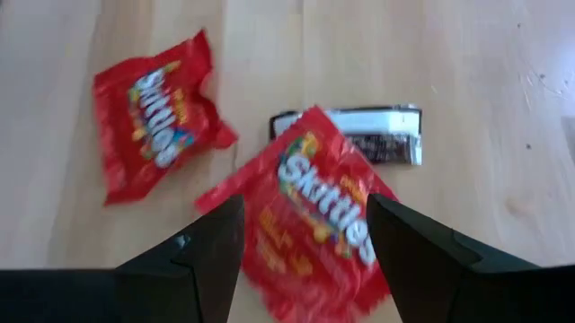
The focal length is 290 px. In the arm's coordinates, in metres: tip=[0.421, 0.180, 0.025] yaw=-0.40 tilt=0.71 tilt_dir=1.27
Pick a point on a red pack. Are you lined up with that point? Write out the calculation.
Red pack: pixel (314, 215)
Where the gripper would land if it went straight down: (313, 217)
Error right in the picture ≈ 0.000 m
Error up in the picture ≈ 0.001 m
Picture right, in the arm's axes = (cos(yaw), sin(yaw)) = (cos(-0.40), sin(-0.40)) = (0.921, -0.389)
Picture up, in the arm's axes = (-sin(yaw), cos(yaw)) = (0.389, 0.921)
Move = error right × picture right + error up × picture up = 0.000 × (0.921, -0.389) + 0.001 × (0.389, 0.921) = (0.000, 0.001) m
Goal = tip + move = (0.421, 0.180) + (0.000, 0.001) = (0.421, 0.181) m
Length of the move = √(0.000² + 0.001²) = 0.001 m
Lined up (within 0.02 m)? 0.001 < 0.02, so yes
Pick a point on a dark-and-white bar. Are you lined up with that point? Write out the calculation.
Dark-and-white bar: pixel (377, 135)
Where the gripper would land if it went straight down: (313, 217)
Error right in the picture ≈ 0.031 m
Error up in the picture ≈ 0.038 m
Picture right, in the arm's axes = (cos(yaw), sin(yaw)) = (cos(-0.40), sin(-0.40)) = (0.921, -0.389)
Picture up, in the arm's axes = (-sin(yaw), cos(yaw)) = (0.389, 0.921)
Move = error right × picture right + error up × picture up = 0.031 × (0.921, -0.389) + 0.038 × (0.389, 0.921) = (0.043, 0.023) m
Goal = tip + move = (0.421, 0.180) + (0.043, 0.023) = (0.464, 0.203) m
Length of the move = √(0.043² + 0.023²) = 0.049 m
Lined up (within 0.02 m)? 0.049 ≥ 0.02, so no
